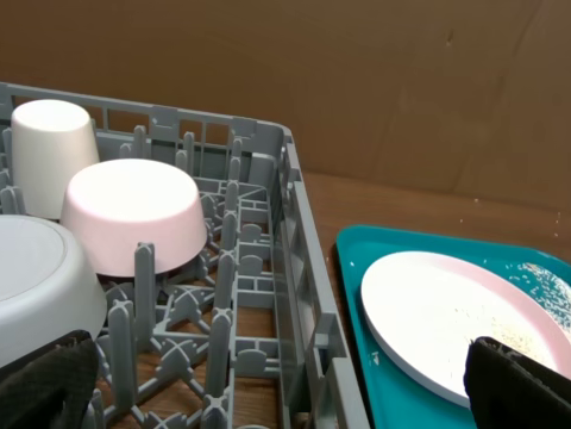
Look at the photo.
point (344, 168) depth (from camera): 24.9in
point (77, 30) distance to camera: 21.2in
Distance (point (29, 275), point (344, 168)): 19.6in
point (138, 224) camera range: 10.5in
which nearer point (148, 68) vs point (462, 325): Point (462, 325)
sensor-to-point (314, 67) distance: 21.6in
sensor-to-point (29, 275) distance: 8.1in
